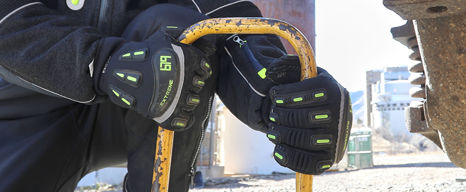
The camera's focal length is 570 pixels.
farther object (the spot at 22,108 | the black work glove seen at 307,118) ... The spot at 22,108
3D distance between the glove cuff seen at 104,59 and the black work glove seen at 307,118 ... 25.0 centimetres
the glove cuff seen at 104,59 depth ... 68.3 centimetres
